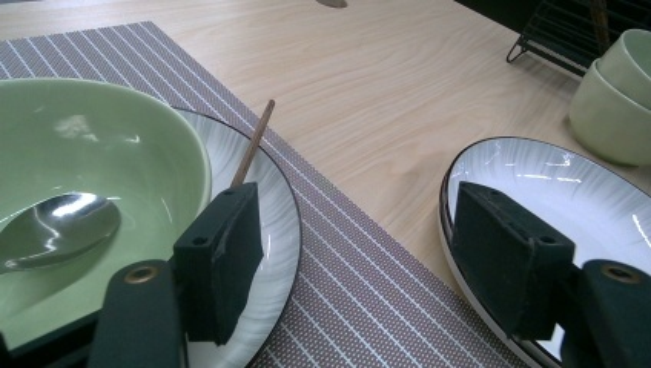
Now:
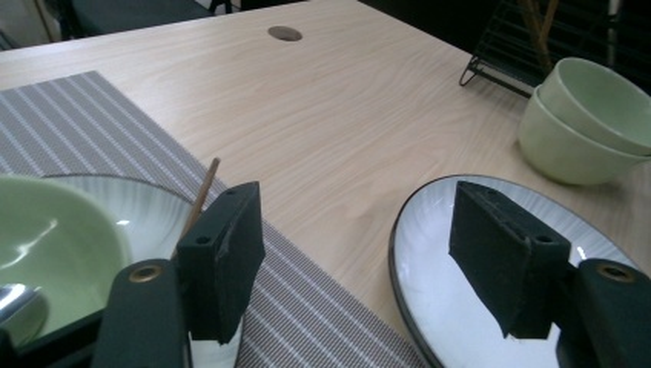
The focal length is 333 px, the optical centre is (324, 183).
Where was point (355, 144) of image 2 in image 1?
[400, 107]
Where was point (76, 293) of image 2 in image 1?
[144, 207]
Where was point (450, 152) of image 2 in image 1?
[496, 123]
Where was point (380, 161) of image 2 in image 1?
[425, 125]
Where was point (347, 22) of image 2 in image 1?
out of view
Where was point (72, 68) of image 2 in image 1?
[130, 17]
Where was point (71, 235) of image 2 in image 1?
[145, 147]
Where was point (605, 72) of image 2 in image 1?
out of view
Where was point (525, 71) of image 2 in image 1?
[577, 51]
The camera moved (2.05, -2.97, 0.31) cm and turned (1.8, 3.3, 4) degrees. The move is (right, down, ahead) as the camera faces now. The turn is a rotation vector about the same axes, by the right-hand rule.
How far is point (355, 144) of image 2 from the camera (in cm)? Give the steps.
Match in image 1: (400, 107)
Lens distortion: small
With the camera's turn undone = (400, 107) rotated by (-1.8, -3.3, -4) degrees = (375, 114)
Disparity in y = 114 - 144 = -30 px
Pixels from centre = 114 - 183 = -69 px
Depth = (focal length × move down - pixels from centre × move ahead) / disparity = (333 × (-2.97) - (-69) × 0.31) / (-30) = (-989.01 - (-21.39)) / (-30) = -967.62 / (-30) = 32.3 cm
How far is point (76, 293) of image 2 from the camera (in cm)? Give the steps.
Match in image 1: (144, 207)
Lens distortion: small
With the camera's turn undone = (144, 207) rotated by (-1.8, -3.3, -4) degrees = (120, 232)
Disparity in y = 232 - 293 = -61 px
Pixels from centre = 232 - 183 = 49 px
Depth = (focal length × move down - pixels from centre × move ahead) / disparity = (333 × (-2.97) - 49 × 0.31) / (-61) = (-989.01 - 15.19) / (-61) = -1004.2 / (-61) = 16.5 cm
